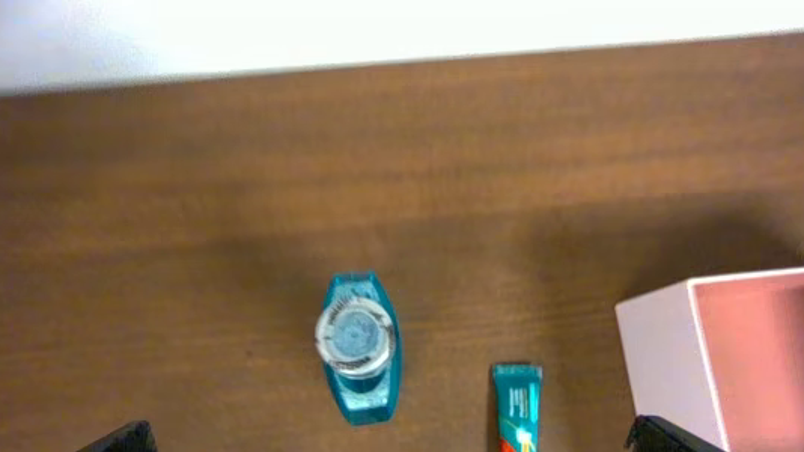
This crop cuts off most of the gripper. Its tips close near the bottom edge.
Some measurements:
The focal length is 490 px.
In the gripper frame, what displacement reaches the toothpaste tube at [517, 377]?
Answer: 3.4 inches right, 6.1 inches down and 8.5 inches forward
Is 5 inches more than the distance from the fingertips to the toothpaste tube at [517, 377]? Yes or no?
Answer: No
